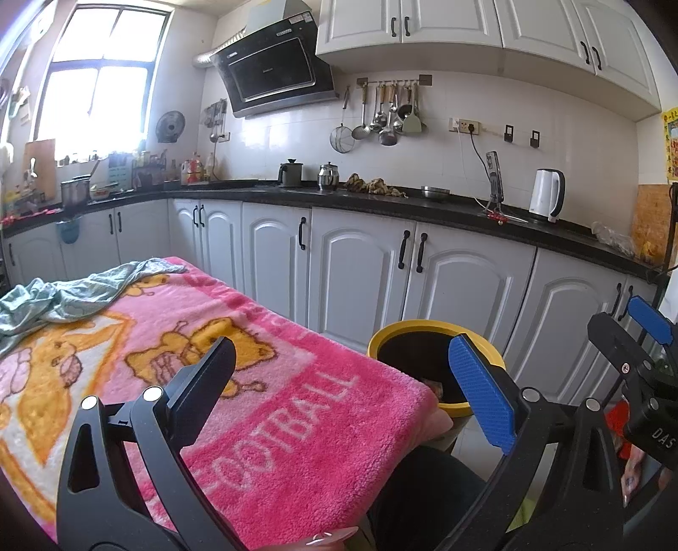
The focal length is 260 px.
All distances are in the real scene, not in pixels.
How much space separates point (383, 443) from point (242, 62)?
2001mm

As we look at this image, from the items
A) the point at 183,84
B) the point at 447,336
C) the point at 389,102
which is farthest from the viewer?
the point at 183,84

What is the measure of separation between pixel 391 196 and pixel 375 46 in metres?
0.749

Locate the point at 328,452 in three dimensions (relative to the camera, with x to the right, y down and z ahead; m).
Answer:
(-0.010, 0.176, 0.206)

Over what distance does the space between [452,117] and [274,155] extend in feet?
3.831

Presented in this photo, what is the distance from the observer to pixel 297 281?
3.540 feet

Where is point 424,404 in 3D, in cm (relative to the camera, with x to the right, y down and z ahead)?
(10.5, 16.6, 27.9)

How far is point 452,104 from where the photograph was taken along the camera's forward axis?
1.043 metres

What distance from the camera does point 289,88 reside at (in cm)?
132.4

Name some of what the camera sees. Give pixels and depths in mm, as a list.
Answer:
- pink blanket [271,407]: 257 mm

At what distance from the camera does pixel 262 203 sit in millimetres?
1064

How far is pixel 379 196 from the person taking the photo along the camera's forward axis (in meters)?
1.013

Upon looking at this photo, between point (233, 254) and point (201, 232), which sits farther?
point (201, 232)

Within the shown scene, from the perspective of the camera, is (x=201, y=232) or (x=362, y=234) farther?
(x=201, y=232)

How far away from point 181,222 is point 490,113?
6.239 feet

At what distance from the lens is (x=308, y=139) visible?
1.485 metres

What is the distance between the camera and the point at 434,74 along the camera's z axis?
1.027 metres

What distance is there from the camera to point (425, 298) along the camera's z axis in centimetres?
82.6
